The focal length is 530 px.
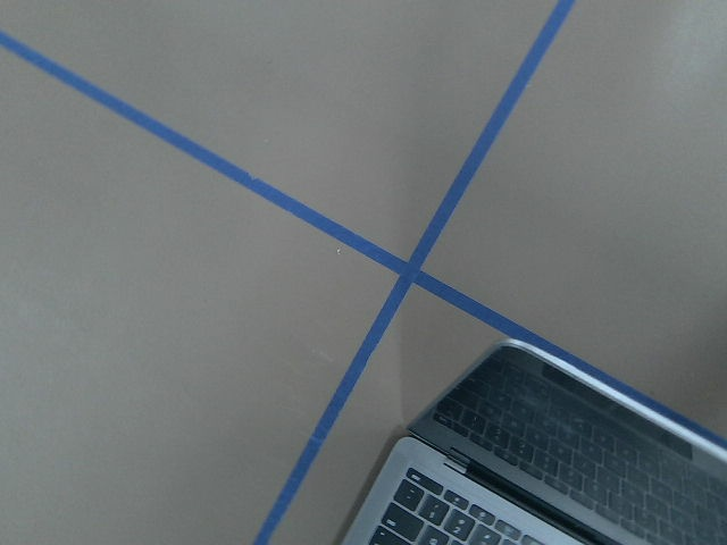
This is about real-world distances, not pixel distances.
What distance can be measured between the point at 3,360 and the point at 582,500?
1.439 feet

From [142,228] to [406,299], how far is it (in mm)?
206

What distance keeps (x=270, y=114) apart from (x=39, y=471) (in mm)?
332

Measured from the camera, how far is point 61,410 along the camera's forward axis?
409 millimetres

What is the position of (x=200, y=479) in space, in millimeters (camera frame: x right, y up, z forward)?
(-121, -153, 392)

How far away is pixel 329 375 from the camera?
378 mm

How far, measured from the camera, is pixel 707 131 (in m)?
0.340

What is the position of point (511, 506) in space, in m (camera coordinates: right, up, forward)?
(0.099, -0.155, 0.351)

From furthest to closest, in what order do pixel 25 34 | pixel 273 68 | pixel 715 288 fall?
pixel 25 34, pixel 273 68, pixel 715 288

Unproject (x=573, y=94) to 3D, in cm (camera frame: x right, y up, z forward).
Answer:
(14.0, 12.0, 35.2)

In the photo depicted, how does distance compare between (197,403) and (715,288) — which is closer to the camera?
(715,288)

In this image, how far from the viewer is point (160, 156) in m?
0.397

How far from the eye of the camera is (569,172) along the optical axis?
13.88 inches

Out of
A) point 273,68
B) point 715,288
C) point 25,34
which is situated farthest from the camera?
point 25,34

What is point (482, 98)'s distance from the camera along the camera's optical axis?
36.1cm

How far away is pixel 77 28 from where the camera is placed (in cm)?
40.7

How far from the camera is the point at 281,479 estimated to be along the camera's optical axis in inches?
15.08

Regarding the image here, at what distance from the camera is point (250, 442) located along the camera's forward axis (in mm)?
387

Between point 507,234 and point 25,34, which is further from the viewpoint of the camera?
point 25,34

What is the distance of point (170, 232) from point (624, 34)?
1.130ft

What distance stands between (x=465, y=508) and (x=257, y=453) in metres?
0.152

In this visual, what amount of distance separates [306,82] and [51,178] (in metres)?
0.214

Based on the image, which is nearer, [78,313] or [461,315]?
[461,315]
